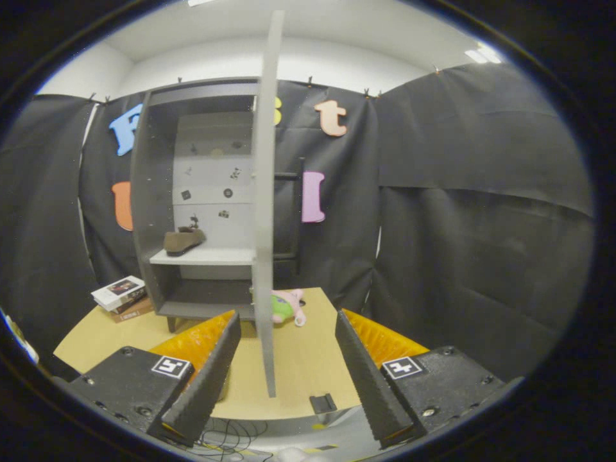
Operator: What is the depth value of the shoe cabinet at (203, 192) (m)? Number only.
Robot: 0.695
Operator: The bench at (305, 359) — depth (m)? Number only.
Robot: 0.531
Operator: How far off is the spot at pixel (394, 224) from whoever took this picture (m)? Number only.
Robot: 1.059
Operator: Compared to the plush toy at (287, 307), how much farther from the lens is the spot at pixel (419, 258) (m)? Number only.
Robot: 0.165
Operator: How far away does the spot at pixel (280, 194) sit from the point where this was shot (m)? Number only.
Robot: 1.057
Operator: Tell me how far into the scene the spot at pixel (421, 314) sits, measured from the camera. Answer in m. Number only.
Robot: 0.808
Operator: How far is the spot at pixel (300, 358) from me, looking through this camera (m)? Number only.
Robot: 0.537
